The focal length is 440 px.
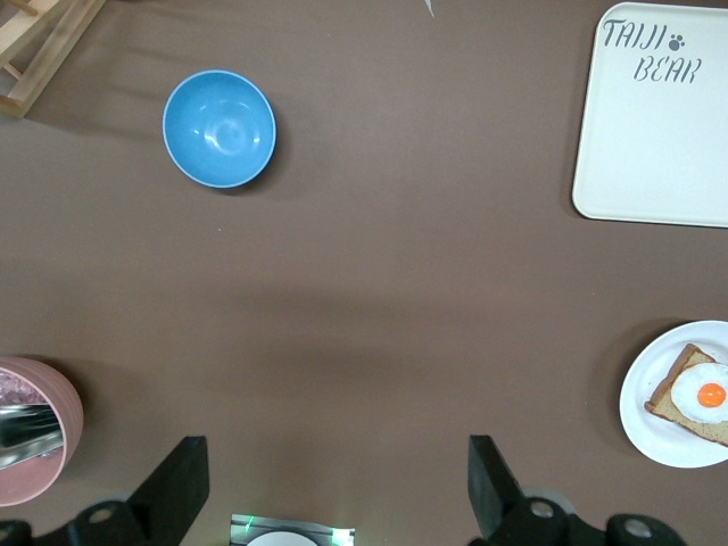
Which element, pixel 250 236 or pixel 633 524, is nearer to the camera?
pixel 633 524

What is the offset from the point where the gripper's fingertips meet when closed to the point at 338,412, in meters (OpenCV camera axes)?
(-0.033, 0.134, 0.481)

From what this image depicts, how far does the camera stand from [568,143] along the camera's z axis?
0.576 m

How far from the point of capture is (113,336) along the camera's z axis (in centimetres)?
62.1

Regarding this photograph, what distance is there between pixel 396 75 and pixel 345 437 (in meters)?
0.508

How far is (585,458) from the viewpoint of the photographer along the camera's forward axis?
66.3 centimetres

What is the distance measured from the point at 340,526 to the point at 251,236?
46.5 centimetres

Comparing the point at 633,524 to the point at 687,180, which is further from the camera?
the point at 687,180

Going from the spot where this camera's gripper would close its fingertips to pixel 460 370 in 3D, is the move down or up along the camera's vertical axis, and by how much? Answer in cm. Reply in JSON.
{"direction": "down", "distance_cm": 7.0}

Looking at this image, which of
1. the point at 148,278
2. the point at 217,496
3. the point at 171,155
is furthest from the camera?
the point at 217,496

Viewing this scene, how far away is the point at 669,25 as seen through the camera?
54.8cm

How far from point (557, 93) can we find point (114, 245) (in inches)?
24.52

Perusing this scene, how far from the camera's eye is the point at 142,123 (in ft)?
1.860

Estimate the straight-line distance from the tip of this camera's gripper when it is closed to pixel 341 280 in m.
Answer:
0.449

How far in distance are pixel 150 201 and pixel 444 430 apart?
0.524 m

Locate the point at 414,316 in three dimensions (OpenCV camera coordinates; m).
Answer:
(0.066, 0.054, 0.619)

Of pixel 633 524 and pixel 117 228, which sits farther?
pixel 117 228

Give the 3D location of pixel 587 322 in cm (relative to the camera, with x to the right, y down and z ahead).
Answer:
(31.2, 6.3, 62.3)

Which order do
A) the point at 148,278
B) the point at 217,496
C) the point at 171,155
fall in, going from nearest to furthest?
the point at 171,155 < the point at 148,278 < the point at 217,496

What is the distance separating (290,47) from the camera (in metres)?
0.551

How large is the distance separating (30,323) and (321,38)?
1.837ft

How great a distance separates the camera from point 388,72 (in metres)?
0.558

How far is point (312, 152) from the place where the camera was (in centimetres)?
57.6

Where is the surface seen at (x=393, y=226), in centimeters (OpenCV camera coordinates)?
(3.4, -6.9, 59.5)

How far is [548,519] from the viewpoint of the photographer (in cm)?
9.9

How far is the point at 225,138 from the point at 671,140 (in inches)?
22.87

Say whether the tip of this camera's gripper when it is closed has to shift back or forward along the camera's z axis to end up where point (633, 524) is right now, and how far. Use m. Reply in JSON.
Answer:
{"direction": "back", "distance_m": 0.069}
